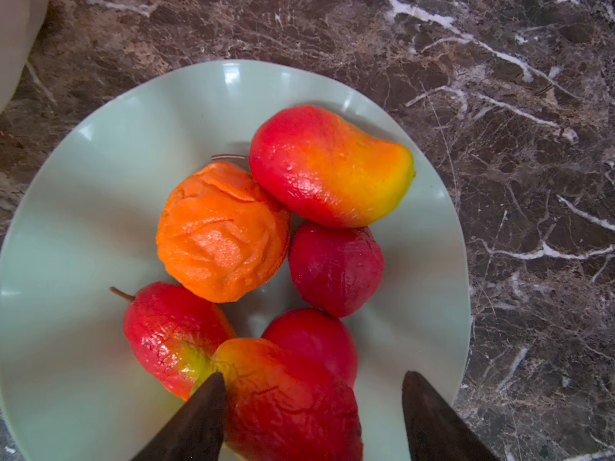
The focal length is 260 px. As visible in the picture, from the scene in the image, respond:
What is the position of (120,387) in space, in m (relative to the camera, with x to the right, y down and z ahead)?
(-0.097, 0.076, 0.134)

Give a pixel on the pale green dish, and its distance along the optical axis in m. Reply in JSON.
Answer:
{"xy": [66, 239], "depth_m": 0.128}

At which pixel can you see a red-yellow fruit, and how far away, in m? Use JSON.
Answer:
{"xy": [286, 399], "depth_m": 0.083}

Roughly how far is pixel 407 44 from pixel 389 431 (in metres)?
0.266

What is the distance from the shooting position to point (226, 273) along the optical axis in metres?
0.128

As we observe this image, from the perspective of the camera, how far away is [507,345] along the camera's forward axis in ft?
0.680

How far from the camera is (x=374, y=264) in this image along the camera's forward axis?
143mm

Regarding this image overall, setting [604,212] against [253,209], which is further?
[604,212]

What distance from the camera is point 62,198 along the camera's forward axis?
0.413ft

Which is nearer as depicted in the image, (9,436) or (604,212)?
(9,436)

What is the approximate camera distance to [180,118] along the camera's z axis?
0.143 meters

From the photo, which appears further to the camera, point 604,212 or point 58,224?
point 604,212

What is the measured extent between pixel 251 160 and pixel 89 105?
0.140 metres

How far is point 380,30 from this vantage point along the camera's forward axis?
0.218 meters

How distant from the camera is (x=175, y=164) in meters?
0.153

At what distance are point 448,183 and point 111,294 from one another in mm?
246

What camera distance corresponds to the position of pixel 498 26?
0.765ft

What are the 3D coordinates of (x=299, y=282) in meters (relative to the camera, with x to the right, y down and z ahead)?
(-0.004, 0.028, 0.146)

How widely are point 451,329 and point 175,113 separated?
0.187 metres
